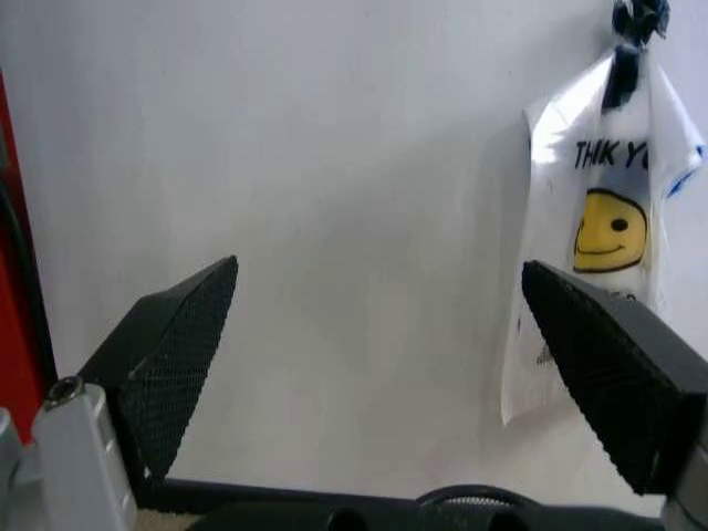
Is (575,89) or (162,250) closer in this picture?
(575,89)

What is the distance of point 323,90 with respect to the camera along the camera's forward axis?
451 millimetres

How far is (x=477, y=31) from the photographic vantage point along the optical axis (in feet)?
1.420

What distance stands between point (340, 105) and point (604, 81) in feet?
1.035

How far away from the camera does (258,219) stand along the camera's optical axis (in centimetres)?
48.9

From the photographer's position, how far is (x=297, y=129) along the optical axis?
46.2 centimetres

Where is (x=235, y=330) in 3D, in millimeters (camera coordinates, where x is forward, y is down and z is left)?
(527, 67, 172)

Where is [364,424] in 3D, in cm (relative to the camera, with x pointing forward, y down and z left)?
(55.8, 18.1, -1.9)

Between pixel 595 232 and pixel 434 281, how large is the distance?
22.3cm

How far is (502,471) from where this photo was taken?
0.571 meters

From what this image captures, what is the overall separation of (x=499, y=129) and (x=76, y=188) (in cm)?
56.7

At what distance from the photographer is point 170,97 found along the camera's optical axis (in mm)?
456

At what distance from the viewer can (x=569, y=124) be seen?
407mm

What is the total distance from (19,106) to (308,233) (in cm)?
39.4

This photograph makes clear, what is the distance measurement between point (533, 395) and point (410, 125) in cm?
32.4

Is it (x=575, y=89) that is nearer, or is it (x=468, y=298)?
(x=575, y=89)

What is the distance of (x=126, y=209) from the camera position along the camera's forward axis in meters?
0.491

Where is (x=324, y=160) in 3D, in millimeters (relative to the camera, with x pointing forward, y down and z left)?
(470, -106, 36)

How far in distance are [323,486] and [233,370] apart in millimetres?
206

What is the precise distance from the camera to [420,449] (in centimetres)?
56.6
